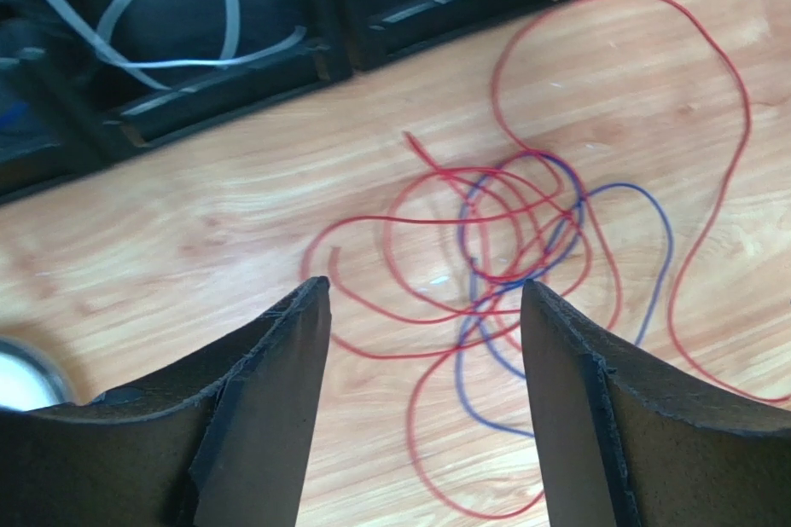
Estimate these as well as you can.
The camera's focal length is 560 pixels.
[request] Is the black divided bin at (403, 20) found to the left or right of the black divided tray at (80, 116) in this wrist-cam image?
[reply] right
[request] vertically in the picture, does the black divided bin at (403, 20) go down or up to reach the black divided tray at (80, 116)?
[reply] down
